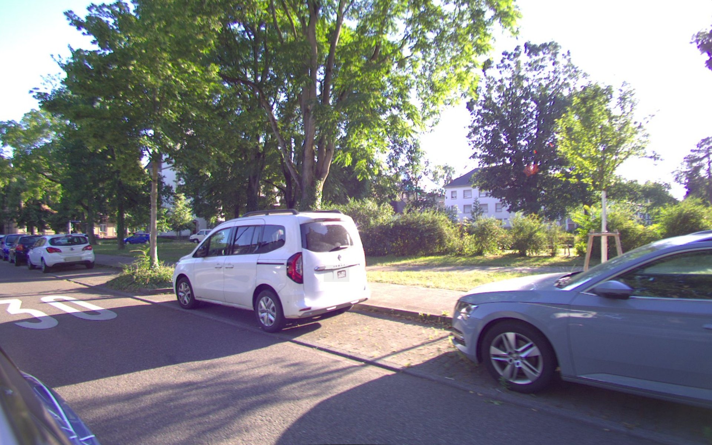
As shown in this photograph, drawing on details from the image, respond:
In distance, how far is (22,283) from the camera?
1142cm

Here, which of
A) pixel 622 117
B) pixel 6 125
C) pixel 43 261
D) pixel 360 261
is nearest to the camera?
pixel 360 261

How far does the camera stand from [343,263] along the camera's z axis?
18.9 ft

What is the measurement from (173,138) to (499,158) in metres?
46.8

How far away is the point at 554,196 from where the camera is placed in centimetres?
5407

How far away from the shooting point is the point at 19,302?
817 cm

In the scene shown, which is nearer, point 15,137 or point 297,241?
point 297,241

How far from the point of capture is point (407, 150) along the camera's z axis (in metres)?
26.9

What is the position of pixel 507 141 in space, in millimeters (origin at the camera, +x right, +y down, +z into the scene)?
(21743, -10719, 51178)

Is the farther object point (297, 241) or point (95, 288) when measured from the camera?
point (95, 288)

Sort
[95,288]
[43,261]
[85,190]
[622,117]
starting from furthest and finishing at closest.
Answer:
1. [85,190]
2. [43,261]
3. [95,288]
4. [622,117]

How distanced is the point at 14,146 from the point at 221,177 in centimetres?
1991

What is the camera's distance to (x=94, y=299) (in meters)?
8.60

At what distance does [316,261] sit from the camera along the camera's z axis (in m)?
5.45

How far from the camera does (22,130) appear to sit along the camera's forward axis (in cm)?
3224

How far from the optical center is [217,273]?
21.3ft

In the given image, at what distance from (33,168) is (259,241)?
113 feet

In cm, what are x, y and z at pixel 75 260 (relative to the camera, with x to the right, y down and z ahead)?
(-1110, 156, 1494)

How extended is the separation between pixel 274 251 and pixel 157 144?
6518mm

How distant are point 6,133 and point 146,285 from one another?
110ft

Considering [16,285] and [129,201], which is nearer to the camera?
[16,285]

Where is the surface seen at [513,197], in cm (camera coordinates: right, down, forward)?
(2288, -319, 5185)

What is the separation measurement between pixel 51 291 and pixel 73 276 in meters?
3.97
